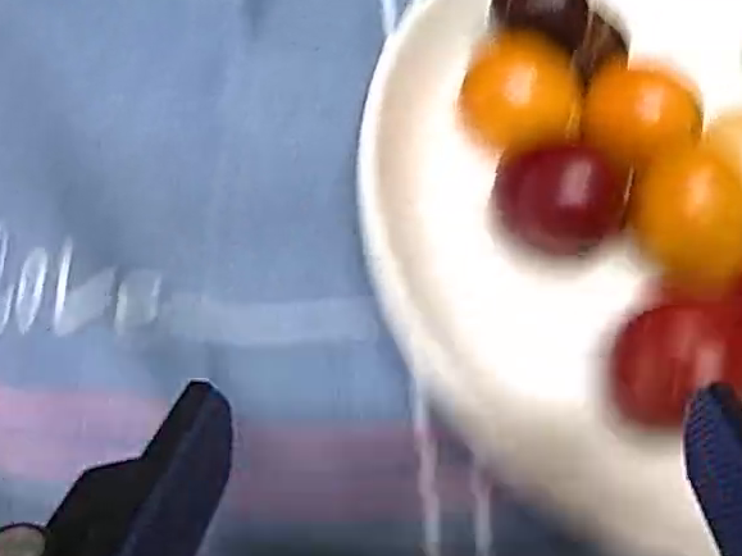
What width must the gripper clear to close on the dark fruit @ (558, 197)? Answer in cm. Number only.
3.7
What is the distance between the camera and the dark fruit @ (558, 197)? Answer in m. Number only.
0.209
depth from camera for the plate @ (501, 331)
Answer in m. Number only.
0.219
